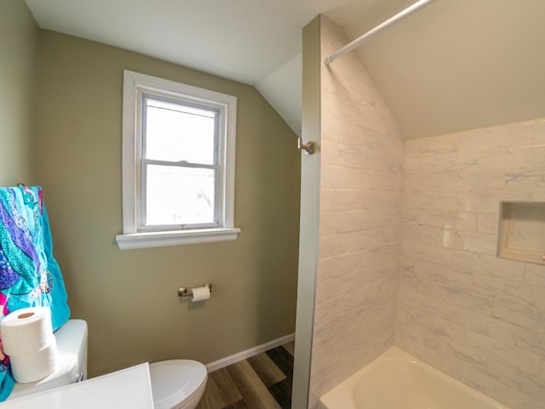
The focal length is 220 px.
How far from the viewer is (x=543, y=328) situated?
41.5 inches

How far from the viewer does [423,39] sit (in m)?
1.06

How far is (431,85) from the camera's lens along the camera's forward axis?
47.3 inches

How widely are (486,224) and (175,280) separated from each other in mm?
2041

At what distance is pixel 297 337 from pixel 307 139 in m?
1.11

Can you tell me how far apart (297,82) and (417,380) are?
2.23m

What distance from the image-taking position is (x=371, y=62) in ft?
4.17

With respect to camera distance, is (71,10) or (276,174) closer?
(71,10)

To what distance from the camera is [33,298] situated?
36.0 inches

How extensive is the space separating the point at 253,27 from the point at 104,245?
157 centimetres

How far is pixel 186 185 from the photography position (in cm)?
174

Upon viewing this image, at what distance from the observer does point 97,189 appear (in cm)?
140

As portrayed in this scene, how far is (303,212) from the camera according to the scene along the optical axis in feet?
3.91

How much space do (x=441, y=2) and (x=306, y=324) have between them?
1.63 m

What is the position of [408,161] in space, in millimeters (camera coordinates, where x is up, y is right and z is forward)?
(315, 1002, 1576)

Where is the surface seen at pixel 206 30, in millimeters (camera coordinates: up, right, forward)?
(965, -362, 1235)

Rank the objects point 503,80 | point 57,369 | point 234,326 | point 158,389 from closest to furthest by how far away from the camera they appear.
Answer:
1. point 57,369
2. point 503,80
3. point 158,389
4. point 234,326

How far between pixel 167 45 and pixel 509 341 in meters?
2.61

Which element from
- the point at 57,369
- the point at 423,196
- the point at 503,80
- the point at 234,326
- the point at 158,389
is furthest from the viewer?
the point at 234,326

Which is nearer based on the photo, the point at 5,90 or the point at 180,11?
the point at 5,90

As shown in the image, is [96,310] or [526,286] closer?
[526,286]

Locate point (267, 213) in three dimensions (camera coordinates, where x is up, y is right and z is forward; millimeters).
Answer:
(-80, -37, 2003)

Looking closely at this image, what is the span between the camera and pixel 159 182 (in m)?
1.63
